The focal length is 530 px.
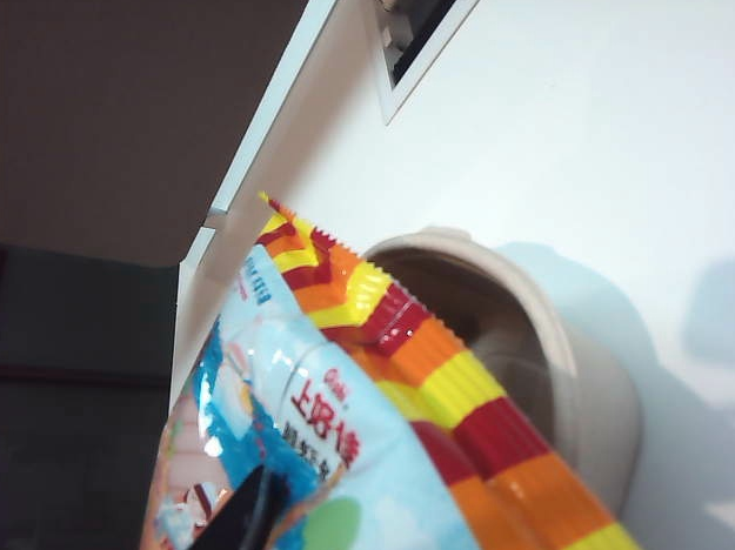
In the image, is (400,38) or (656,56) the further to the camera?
(400,38)

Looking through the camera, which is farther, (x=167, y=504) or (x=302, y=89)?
(x=302, y=89)

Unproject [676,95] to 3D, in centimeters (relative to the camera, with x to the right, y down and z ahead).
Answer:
(8.3, -4.8, 14.4)

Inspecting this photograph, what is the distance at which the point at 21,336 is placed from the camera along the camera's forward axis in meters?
2.509

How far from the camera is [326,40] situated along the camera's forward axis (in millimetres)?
395

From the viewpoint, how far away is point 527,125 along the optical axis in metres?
0.193

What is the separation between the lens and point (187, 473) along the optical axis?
0.115 m

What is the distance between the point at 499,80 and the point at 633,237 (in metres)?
0.095

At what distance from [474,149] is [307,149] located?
19.7 centimetres

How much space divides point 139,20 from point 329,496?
1.244 ft

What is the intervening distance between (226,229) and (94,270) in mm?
2593

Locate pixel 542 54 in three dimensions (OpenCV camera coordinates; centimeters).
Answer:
(6.3, -7.9, 19.2)

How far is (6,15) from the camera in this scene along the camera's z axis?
1.120ft

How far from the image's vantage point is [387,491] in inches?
2.75

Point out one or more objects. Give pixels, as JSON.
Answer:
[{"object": "open box", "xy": [579, 381]}]

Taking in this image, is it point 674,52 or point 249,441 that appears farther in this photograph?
point 674,52

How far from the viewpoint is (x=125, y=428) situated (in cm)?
254.5

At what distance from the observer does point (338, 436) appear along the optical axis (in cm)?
8.1
